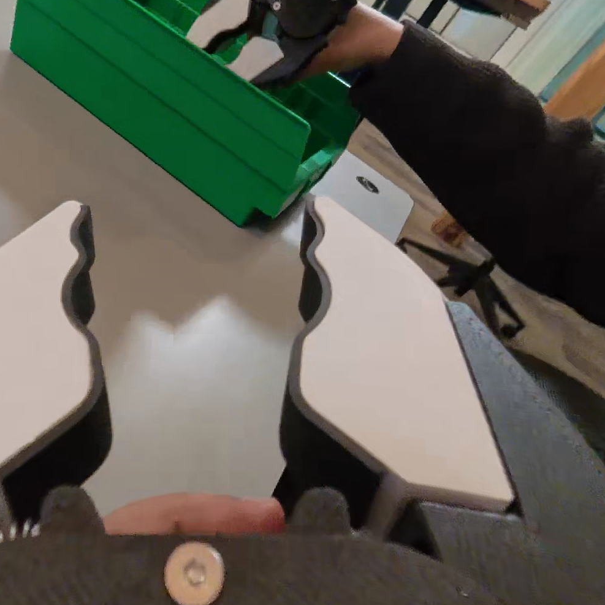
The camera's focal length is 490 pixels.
Question: Depth estimate for pixel column 200, row 34, please.
Answer: 365 mm

Question: Could you estimate how far pixel column 157, row 447 is from the camera?
Answer: 220 mm

Question: Less than 800 mm between the lens and pixel column 87, row 30? Yes or no?
Answer: yes

Question: depth of pixel column 96, row 369
Answer: 74 mm

Question: Depth comparison between pixel column 241, row 300 and pixel column 596, row 63: which is farther?
Answer: pixel column 596, row 63

Question: Could you estimate how far pixel column 586, row 327 is from the camera?
Answer: 3338 mm

